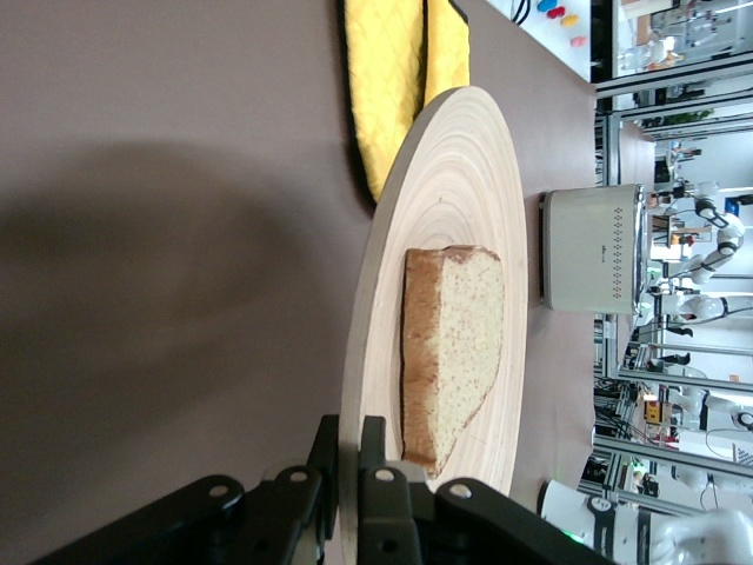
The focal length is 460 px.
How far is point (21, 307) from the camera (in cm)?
20.1
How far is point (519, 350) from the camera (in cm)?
33.3
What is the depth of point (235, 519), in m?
0.109
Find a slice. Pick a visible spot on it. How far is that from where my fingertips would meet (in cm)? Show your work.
Where the fingertips would meet: pixel (351, 460), depth ≈ 16.4 cm
Slice: pixel (453, 299), depth ≈ 22.4 cm
Ahead = object depth - fingertip depth = 22.4 - 16.4 = 6.0 cm
Right of the fingertips ≈ 4.6 cm
Down from the fingertips ≈ -5.6 cm
Straight-line distance = √(ahead² + right² + down²) = √(6.0² + 4.6² + (-5.6)²) = 9.4 cm
